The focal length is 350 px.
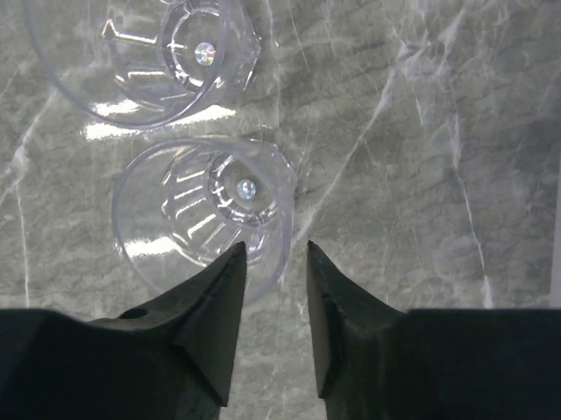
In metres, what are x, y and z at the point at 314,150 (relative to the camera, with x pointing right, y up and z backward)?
(0.017, 0.038, -0.223)

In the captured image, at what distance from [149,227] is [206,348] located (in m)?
0.201

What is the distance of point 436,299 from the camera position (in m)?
0.241

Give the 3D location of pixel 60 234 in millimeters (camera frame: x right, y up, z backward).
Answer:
(-184, -21, -276)

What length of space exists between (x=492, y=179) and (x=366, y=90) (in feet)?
0.312

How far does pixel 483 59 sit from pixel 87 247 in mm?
307

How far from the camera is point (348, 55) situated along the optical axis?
0.666ft

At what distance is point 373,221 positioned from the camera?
231 millimetres

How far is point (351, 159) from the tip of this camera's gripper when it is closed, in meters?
0.099

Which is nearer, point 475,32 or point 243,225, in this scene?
point 475,32

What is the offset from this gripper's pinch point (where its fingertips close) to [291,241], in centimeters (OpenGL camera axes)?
(0.8, -0.6, -9.6)

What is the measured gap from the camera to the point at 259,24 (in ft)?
0.674

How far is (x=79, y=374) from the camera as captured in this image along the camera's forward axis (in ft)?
0.126

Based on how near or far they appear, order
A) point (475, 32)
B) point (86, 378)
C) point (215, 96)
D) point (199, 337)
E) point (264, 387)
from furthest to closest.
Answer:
point (264, 387) > point (215, 96) > point (475, 32) > point (199, 337) > point (86, 378)

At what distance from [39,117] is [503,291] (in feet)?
1.147

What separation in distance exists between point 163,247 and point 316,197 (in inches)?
4.91

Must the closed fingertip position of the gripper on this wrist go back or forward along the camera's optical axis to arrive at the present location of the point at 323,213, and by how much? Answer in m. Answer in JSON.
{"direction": "forward", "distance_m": 0.086}

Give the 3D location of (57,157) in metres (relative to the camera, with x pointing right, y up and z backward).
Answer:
(-0.172, 0.038, -0.255)

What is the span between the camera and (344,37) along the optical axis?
0.200 meters

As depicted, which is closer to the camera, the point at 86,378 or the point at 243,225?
the point at 86,378

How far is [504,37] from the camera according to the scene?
18.8 cm

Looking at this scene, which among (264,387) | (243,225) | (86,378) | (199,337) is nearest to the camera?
(86,378)

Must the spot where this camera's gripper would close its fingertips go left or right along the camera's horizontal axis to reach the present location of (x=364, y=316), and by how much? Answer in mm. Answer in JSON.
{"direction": "right", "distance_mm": 21}

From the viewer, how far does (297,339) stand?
27.0cm

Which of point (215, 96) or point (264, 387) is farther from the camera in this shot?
point (264, 387)

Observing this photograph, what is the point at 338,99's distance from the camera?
0.211 m

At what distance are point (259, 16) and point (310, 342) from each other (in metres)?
0.232
